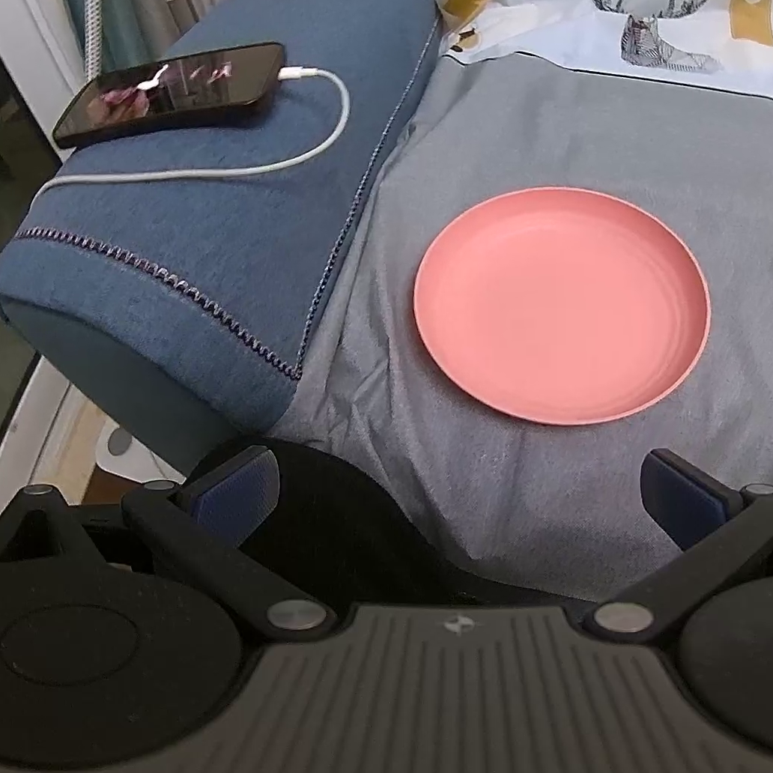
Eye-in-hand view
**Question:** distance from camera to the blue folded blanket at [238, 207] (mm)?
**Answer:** 286 millimetres.

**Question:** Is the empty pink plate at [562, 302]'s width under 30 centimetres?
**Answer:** Yes.

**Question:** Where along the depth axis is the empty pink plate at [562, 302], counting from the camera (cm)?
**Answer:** Close to 38.4 centimetres.

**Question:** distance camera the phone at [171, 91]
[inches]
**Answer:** Approximately 11.9 inches.

